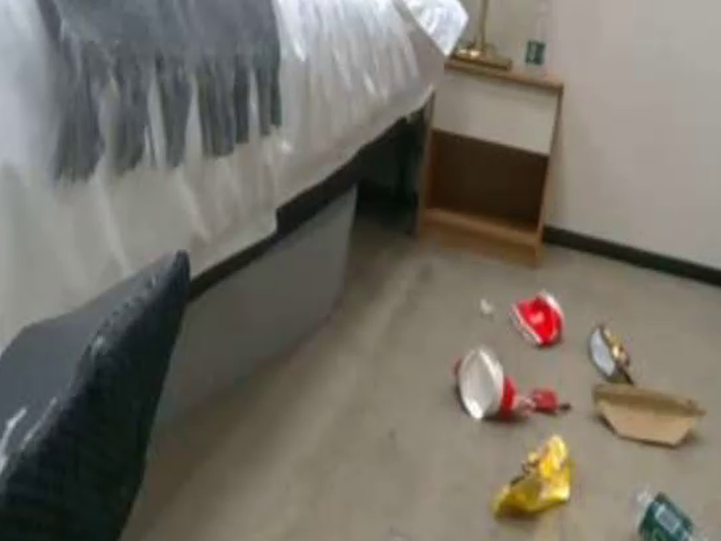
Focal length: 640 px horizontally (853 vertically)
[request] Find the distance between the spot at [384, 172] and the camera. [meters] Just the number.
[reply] 2.17
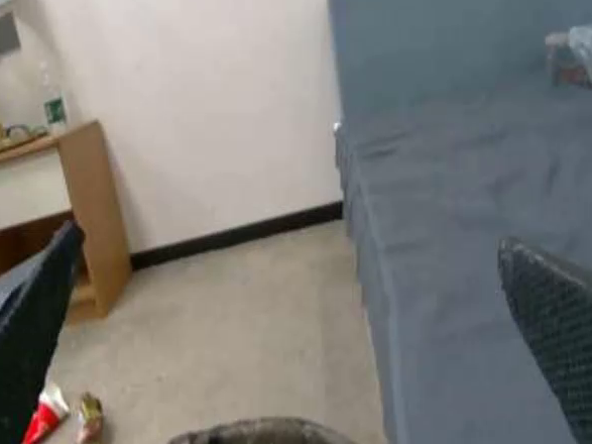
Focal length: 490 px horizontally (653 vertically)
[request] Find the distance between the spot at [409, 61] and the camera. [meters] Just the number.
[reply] 1.42
